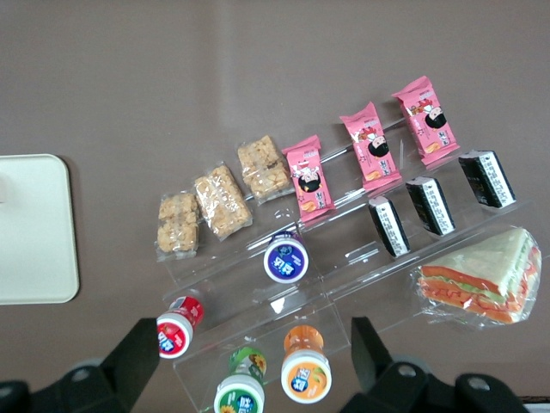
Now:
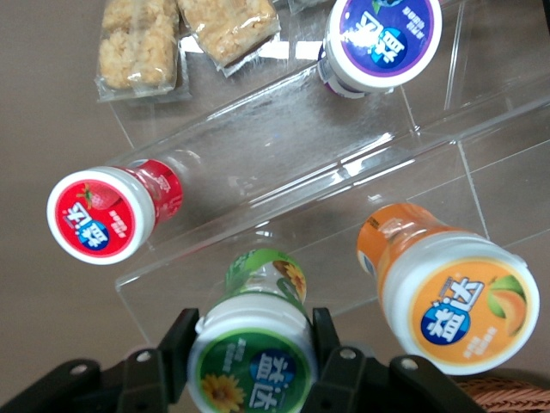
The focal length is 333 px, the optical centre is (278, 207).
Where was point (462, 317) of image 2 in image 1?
[305, 382]
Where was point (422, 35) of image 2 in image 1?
[300, 264]
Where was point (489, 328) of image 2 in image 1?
[314, 385]
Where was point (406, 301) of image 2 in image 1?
[285, 376]
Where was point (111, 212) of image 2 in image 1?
[175, 335]
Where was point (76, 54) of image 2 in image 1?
[140, 224]
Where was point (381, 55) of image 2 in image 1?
[285, 272]
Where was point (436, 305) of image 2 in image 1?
[295, 377]
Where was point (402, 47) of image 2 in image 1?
[293, 269]
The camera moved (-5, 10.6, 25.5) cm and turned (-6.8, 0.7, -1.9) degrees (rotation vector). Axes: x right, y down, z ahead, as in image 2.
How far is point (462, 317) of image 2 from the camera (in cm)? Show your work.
Match in image 1: (305, 382)
Lens distortion: small
Without the rotation = (305, 382) rotated by (6.8, -0.7, 1.9) degrees = (295, 335)
Disparity in x = 295 − 462 = -167 px
Pixels from centre = 295 − 278 = 17 px
Depth = (focal length × move right − pixels from centre × move ahead) ÷ disparity = (333 × (-5) − 17 × 25.5) ÷ (-167) = (-1665 − 433.5) ÷ (-167) = -2098.5 ÷ (-167) = 12.6 cm
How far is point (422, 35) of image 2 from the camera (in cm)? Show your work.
Match in image 1: (300, 264)
Lens distortion: small
Without the rotation = (300, 264) rotated by (6.8, -0.7, 1.9) degrees = (294, 225)
Disparity in y = 225 − 35 = 190 px
Pixels from centre = 225 − 207 = 18 px
Depth = (focal length × move down − pixels from centre × move ahead) ÷ disparity = (333 × 10.6 − 18 × 25.5) ÷ 190 = (3529.8 − 459) ÷ 190 = 3070.8 ÷ 190 = 16.2 cm
